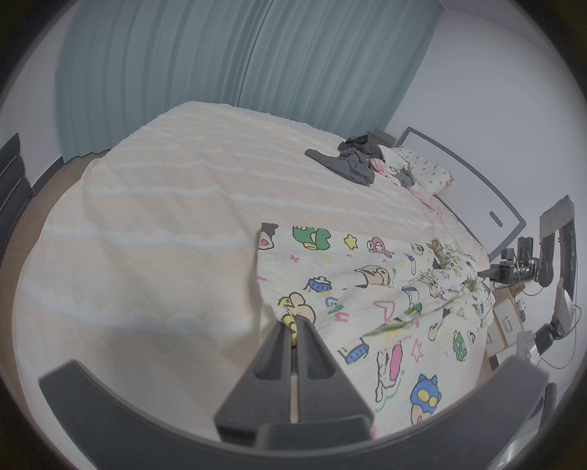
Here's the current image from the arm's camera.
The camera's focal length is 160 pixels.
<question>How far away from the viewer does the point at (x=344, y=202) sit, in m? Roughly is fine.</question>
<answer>0.29 metres from the camera.</answer>
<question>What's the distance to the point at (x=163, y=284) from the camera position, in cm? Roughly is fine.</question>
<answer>The camera is 10 centimetres from the point at (x=163, y=284).</answer>
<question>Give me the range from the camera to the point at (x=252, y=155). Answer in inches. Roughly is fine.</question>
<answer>It's roughly 12 inches from the lens.</answer>
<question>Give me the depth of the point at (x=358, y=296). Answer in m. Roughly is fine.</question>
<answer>About 0.12 metres.</answer>
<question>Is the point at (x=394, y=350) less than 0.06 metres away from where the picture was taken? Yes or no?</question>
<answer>no</answer>
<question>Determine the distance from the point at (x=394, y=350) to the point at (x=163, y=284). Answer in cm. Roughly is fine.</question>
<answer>approx 19 centimetres</answer>
